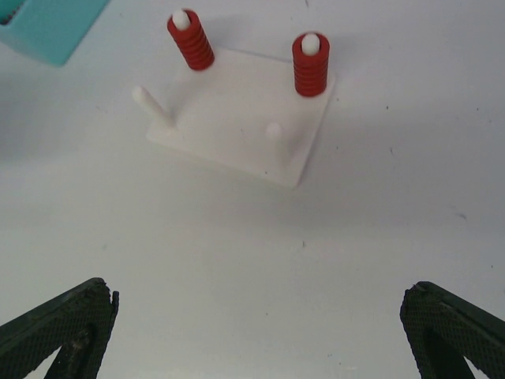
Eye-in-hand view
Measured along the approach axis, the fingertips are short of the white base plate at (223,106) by 250 millimeters.
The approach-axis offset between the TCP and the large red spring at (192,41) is 256 millimeters.
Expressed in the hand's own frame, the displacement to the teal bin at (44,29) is 236 millimeters to the left, 82 millimeters up and 317 millimeters forward.
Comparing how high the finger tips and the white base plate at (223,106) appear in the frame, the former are lower.
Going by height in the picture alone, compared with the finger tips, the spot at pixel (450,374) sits lower.
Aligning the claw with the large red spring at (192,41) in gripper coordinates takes 60 millimeters to the left and 70 millimeters up.
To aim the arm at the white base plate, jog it 31 millimeters to the left and 10 millimeters up.
